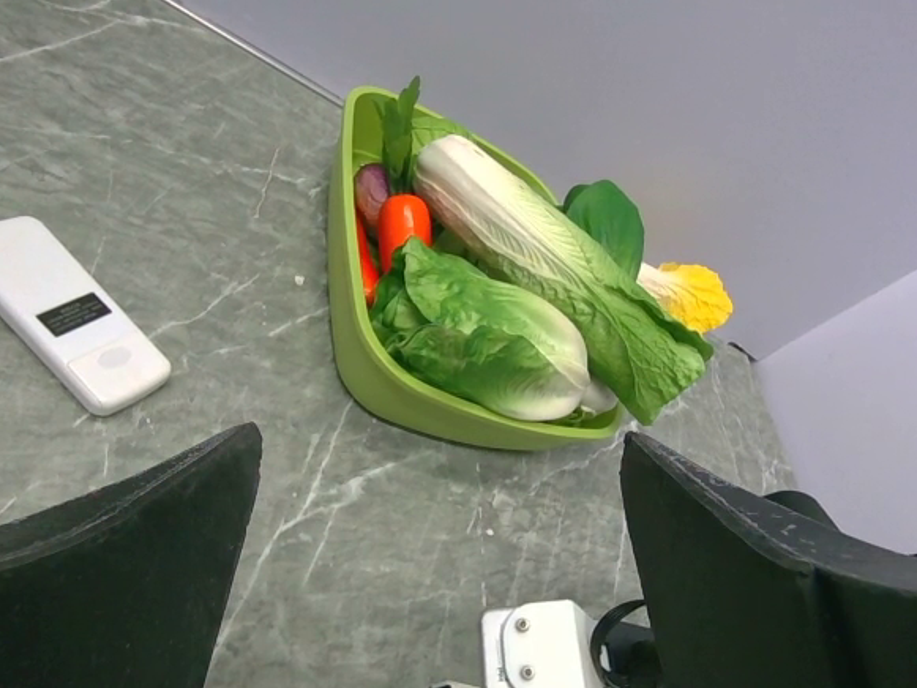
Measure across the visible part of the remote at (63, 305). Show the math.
Actual span ≈ 5.4 cm
Edge pixels: (25, 341), (92, 279)
Span in pixels = √((92 − 25)² + (341 − 279)²) = 91 px
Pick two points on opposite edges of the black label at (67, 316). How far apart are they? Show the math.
Actual span ≈ 3.3 cm
Edge pixels: (47, 326), (101, 301)
Span in pixels = √((101 − 47)² + (326 − 301)²) = 60 px
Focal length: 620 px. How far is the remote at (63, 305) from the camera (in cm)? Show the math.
Distance = focal length × actual span ÷ span in pixels = 620 × 5.4 ÷ 91 = 36.8 cm
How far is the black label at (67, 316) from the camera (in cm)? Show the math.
Distance = focal length × actual span ÷ span in pixels = 620 × 3.3 ÷ 60 = 34.1 cm
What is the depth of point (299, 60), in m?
0.669
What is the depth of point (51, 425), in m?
0.341
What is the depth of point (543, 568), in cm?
50.9
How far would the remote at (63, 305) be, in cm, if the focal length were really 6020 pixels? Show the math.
Distance = focal length × actual span ÷ span in pixels = 6020 × 5.4 ÷ 91 = 357.2 cm
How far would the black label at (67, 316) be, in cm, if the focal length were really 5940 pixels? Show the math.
Distance = focal length × actual span ÷ span in pixels = 5940 × 3.3 ÷ 60 = 326.7 cm
